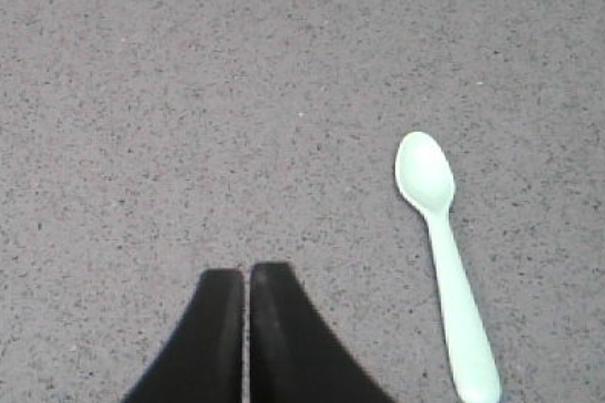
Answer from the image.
How far from the tips of my gripper is the spoon, in metres? Roughly is fine.
Answer: 0.33 m.
